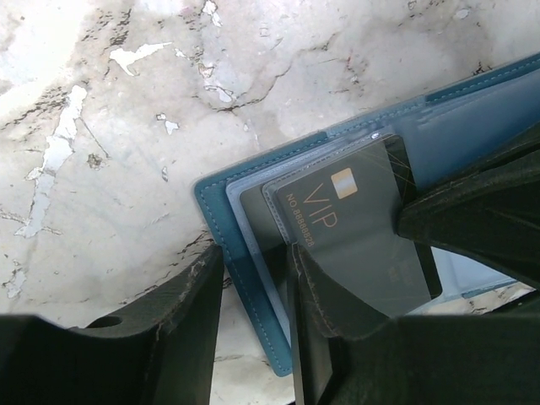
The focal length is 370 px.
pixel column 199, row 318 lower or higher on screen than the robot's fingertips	lower
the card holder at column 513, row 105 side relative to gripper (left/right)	right
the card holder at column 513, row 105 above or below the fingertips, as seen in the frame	above
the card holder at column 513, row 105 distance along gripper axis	4.0 centimeters
